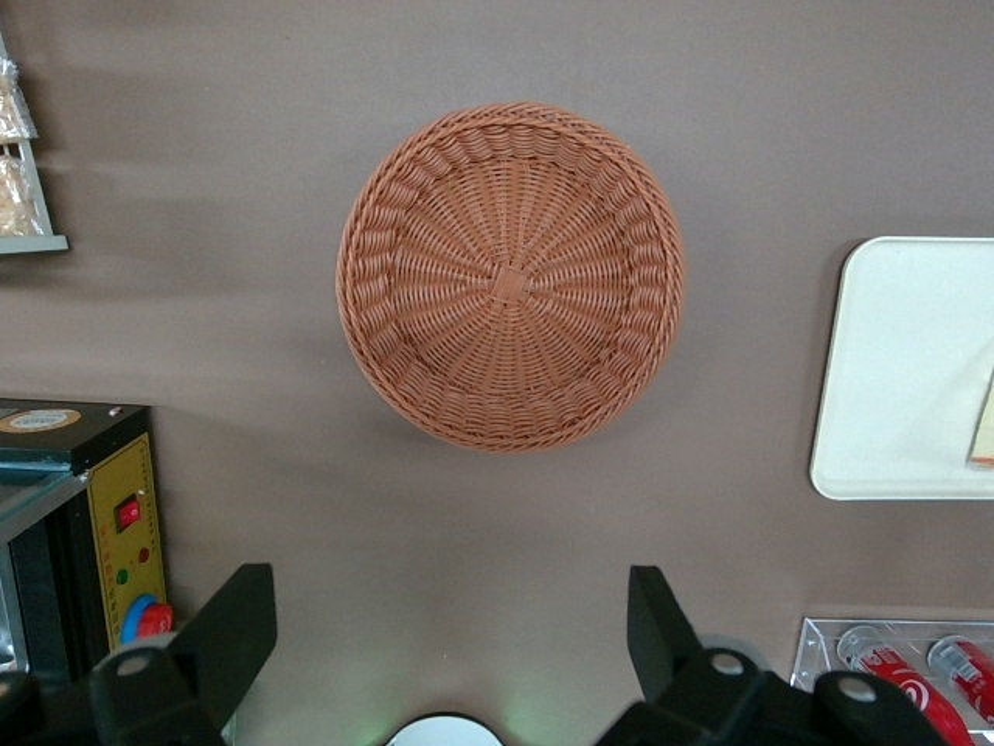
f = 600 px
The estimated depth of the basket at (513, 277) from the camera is 54.9 centimeters.
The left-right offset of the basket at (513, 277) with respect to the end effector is 2.5 centimeters right.
